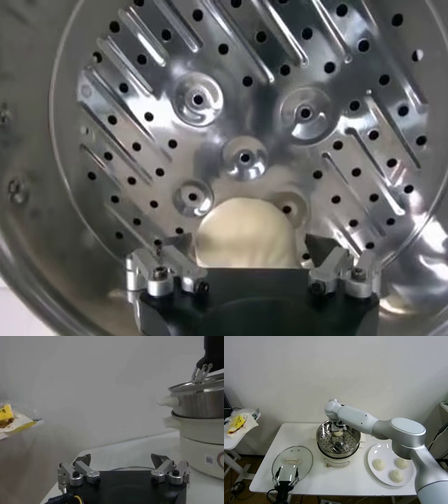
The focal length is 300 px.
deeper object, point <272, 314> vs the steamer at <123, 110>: the steamer at <123, 110>
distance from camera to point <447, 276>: 17.8 centimetres
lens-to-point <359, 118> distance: 19.6 centimetres
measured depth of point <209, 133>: 21.3 centimetres
